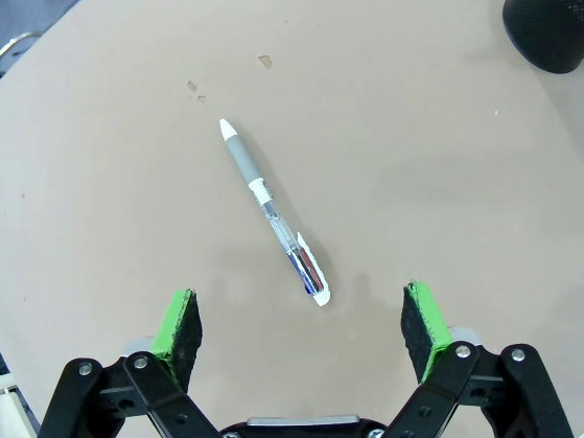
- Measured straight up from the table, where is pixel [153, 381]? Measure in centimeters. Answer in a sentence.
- Its height is 15.8 cm.
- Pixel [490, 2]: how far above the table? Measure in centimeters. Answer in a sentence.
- It's 0.0 cm up.
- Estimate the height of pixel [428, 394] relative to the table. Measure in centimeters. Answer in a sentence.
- It's 15.8 cm up.
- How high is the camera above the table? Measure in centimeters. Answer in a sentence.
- It's 24.5 cm up.
